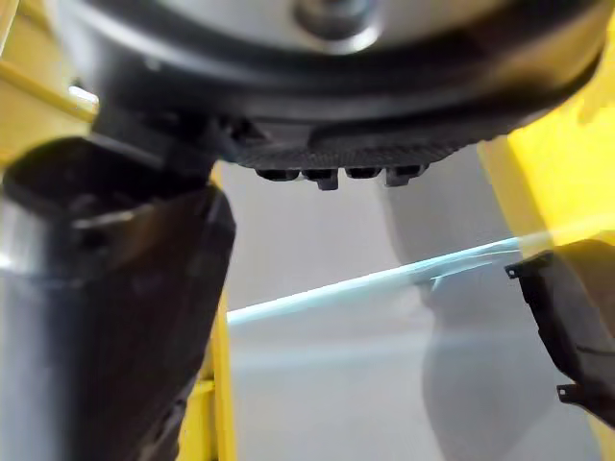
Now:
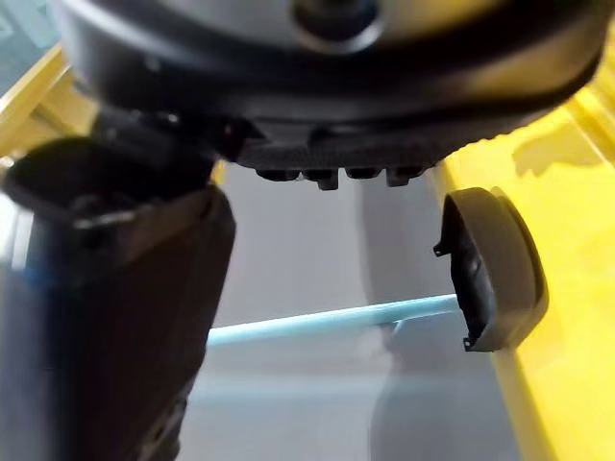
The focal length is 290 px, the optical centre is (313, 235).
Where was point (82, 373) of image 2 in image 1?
on the gripper
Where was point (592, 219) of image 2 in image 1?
out of view
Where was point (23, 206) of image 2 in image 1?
on the gripper
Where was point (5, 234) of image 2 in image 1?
moved
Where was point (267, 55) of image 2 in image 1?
on the gripper
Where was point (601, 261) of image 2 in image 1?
out of view
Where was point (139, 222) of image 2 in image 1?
on the gripper
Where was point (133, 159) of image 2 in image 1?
on the gripper
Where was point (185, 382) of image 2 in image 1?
on the gripper
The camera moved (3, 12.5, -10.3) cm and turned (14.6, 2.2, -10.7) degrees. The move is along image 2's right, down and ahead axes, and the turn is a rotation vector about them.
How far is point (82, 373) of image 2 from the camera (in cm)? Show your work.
Same point in image 1: it moves with the camera, so can't triangulate
Depth ≈ 4.6 cm
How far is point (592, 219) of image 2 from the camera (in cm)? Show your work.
Same point in image 1: out of view, so can't triangulate
Depth ≈ 13.1 cm
